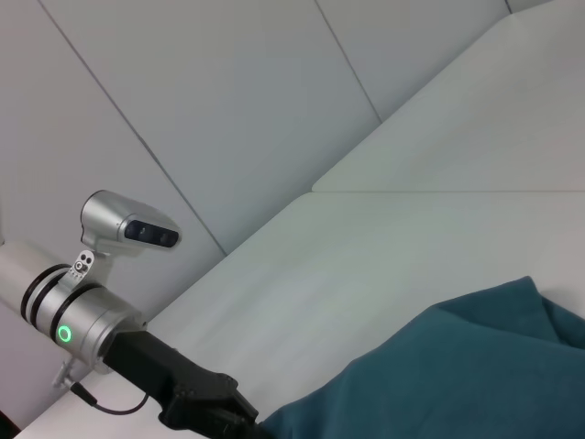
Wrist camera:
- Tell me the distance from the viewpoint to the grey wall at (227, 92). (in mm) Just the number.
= 928
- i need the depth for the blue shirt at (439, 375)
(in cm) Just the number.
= 32.2
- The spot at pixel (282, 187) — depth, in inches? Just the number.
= 39.1
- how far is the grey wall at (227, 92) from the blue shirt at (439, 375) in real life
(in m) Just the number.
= 0.704
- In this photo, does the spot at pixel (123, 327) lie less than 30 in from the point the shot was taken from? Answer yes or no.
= Yes
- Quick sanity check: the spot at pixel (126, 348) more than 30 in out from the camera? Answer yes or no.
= No
